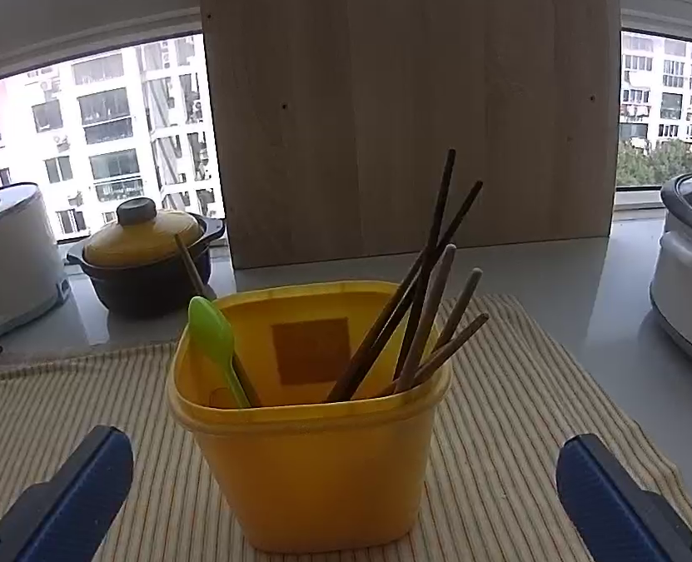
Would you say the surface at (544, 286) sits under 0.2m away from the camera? no
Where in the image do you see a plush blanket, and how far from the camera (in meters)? I'd need a view that shows the plush blanket, and this one doesn't.
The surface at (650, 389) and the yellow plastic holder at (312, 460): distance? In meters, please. Roughly 0.335m.
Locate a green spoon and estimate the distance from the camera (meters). (216, 340), 0.280m
